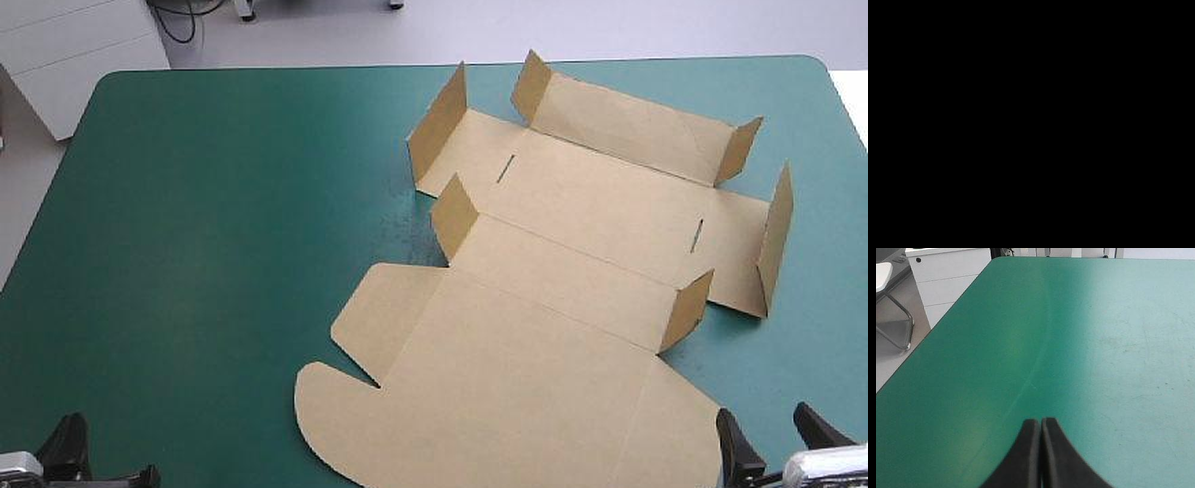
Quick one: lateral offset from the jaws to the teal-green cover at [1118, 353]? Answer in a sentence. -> Lining my fingers up with the teal-green cover at [1118, 353] takes a sideways move of 121 mm right.
